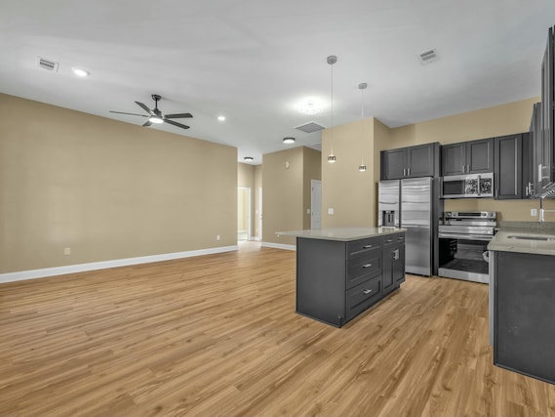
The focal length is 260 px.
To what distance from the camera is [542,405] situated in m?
1.53

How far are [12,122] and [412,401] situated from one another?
6.51 metres

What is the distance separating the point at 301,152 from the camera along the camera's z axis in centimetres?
770

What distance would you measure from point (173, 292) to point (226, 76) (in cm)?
318

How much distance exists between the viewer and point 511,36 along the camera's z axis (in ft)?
9.12

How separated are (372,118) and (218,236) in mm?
4929

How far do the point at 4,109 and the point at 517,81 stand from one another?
26.3 ft

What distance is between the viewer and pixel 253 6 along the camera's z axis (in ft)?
7.94

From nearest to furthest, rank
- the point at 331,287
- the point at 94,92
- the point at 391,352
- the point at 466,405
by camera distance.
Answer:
the point at 466,405 < the point at 391,352 < the point at 331,287 < the point at 94,92

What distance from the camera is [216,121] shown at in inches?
218

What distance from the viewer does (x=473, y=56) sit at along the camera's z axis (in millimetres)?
3148

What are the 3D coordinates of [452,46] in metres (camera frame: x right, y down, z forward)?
(2.02, -1.87, 2.96)

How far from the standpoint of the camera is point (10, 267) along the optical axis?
4363 millimetres

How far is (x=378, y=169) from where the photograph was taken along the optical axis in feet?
17.4

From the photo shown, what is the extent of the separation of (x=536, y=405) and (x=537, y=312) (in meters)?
0.57

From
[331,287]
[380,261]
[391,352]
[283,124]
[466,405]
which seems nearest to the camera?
[466,405]

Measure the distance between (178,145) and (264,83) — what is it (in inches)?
137

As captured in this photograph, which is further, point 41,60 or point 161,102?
point 161,102

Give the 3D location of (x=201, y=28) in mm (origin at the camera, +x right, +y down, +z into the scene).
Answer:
(-794, -1880, 2724)

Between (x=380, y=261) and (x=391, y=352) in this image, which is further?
(x=380, y=261)

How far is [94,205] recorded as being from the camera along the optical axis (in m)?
5.21

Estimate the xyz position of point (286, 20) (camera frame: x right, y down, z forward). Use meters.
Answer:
(0.09, -1.88, 2.58)

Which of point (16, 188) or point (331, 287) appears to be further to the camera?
point (16, 188)
